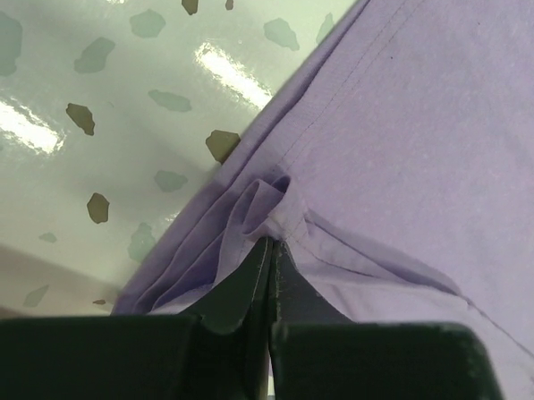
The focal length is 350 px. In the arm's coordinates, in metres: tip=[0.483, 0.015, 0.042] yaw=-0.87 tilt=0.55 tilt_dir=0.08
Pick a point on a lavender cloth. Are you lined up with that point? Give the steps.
Lavender cloth: pixel (406, 165)
Going straight down, the gripper lands at: (263, 229)
Gap right in the picture ~ 0.086 m
Gap up in the picture ~ 0.018 m
Picture right, in the arm's axes = (cos(yaw), sin(yaw)) = (cos(-0.87), sin(-0.87)) = (0.645, -0.764)
Picture up, in the arm's axes = (-sin(yaw), cos(yaw)) = (0.764, 0.645)
Move = gap right * picture right + gap up * picture up = 0.086 * (0.645, -0.764) + 0.018 * (0.764, 0.645) = (0.069, -0.054) m
Target = tip + move = (0.483, 0.015) + (0.069, -0.054) = (0.552, -0.039) m
Distance to move = sqrt(0.069**2 + (-0.054)**2) = 0.088 m
Lined up (within 0.02 m)? 0.088 >= 0.02, so no
